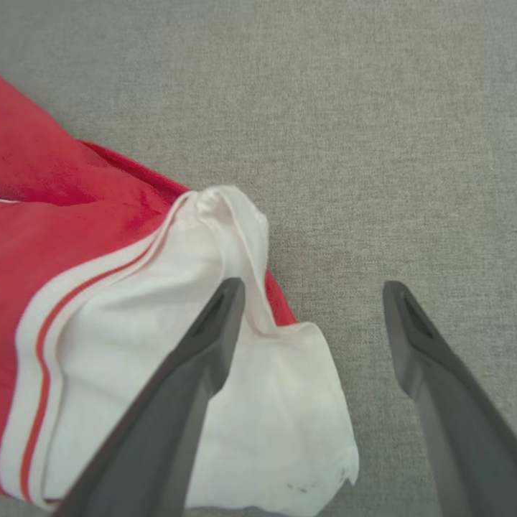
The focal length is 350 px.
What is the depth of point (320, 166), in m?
0.169
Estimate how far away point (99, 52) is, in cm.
20.8
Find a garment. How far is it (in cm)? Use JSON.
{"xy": [36, 259], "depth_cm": 13.6}
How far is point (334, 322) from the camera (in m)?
0.148
